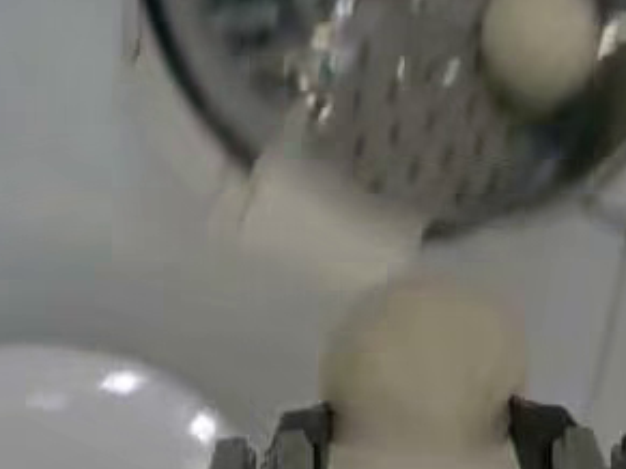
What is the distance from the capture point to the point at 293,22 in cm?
38.2

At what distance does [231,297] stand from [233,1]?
211 mm

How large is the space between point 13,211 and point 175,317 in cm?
11.9

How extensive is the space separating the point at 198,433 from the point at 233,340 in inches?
2.65

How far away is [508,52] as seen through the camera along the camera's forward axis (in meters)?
0.418

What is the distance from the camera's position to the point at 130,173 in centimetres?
49.1

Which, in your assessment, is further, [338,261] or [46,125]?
[46,125]

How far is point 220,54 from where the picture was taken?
36.0 cm

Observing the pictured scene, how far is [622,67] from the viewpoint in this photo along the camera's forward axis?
0.403 metres

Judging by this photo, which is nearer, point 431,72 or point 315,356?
point 431,72

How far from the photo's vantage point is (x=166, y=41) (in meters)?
0.348

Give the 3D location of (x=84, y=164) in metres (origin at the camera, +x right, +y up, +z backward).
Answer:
(-0.147, 0.045, -0.482)

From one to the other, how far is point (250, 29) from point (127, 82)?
0.507 feet

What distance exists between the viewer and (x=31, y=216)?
0.468 m

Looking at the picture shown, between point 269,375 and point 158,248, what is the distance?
11.7 cm

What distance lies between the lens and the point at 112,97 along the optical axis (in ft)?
1.615

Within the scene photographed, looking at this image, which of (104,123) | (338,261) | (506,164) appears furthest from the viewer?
(104,123)

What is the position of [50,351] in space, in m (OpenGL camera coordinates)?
(-0.155, -0.070, -0.439)

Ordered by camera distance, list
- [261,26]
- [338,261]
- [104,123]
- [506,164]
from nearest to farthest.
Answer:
[338,261]
[261,26]
[506,164]
[104,123]

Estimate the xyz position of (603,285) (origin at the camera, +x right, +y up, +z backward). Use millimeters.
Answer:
(263, -46, -616)

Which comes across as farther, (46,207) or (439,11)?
(46,207)

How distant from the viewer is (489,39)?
42.2 centimetres

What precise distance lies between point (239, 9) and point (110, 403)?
0.252 metres
